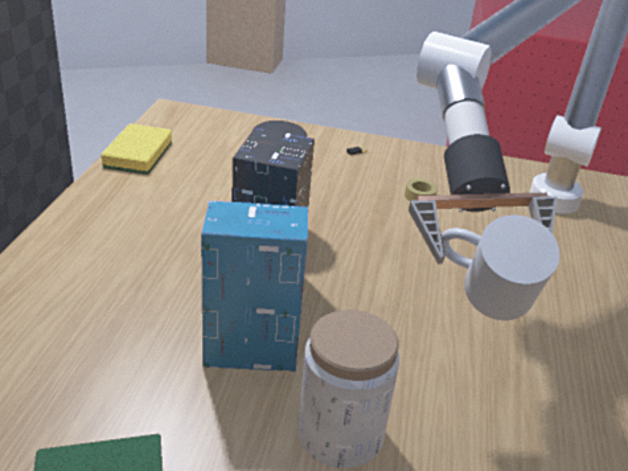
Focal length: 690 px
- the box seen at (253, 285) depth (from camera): 68.9 cm
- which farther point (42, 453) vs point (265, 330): point (265, 330)
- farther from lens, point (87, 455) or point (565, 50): point (565, 50)
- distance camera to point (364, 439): 63.6 cm
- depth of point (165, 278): 87.3 cm
